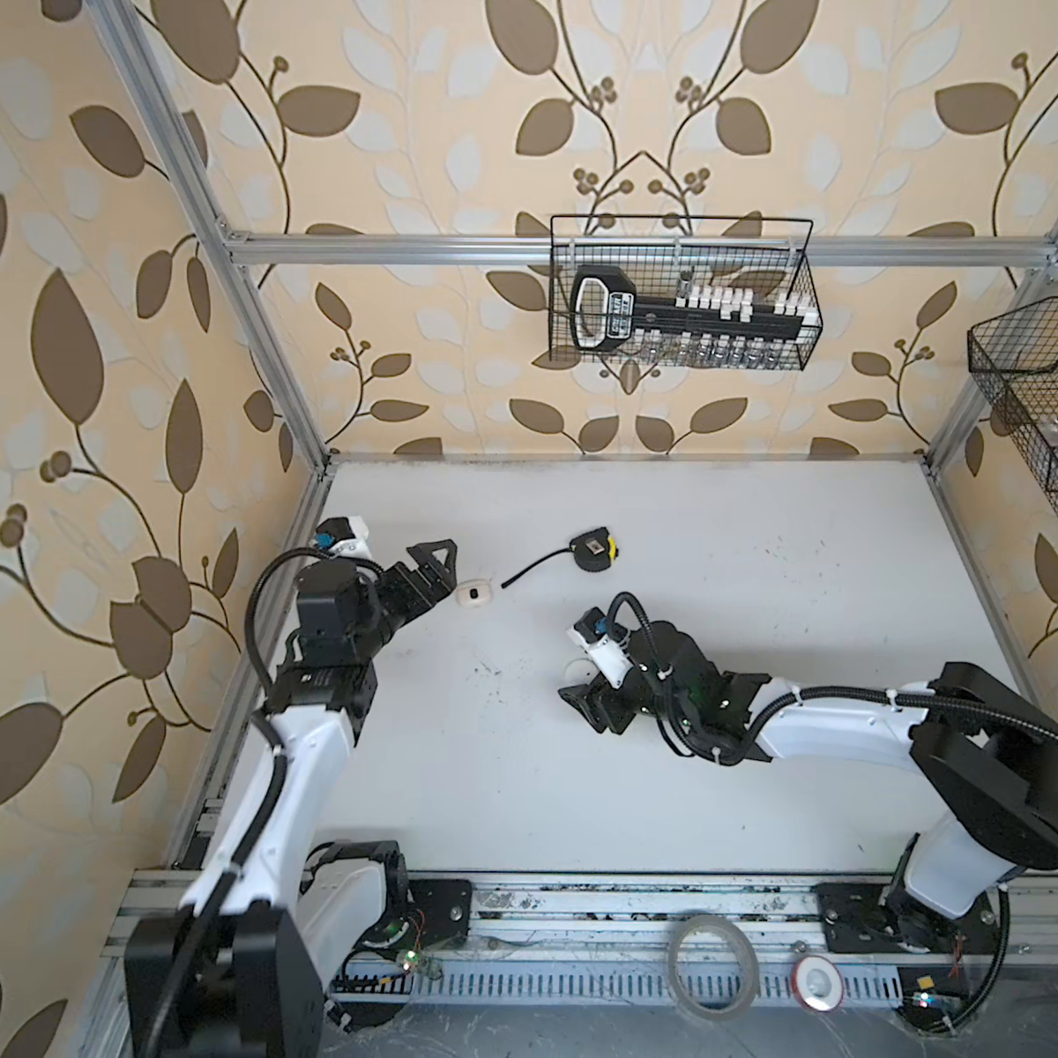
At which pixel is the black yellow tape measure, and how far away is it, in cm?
(594, 551), 105.0 cm
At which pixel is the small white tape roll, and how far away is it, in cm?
(814, 978), 70.7 cm
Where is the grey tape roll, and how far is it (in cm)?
(726, 926), 70.7 cm
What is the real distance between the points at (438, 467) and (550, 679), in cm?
49.4
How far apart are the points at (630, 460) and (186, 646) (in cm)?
78.4
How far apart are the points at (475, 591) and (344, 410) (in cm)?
44.8
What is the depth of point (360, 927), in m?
0.597
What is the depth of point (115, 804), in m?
0.750
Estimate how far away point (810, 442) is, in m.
1.236
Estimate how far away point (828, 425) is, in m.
1.193
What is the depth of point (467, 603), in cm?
100.9
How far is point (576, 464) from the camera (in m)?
1.236
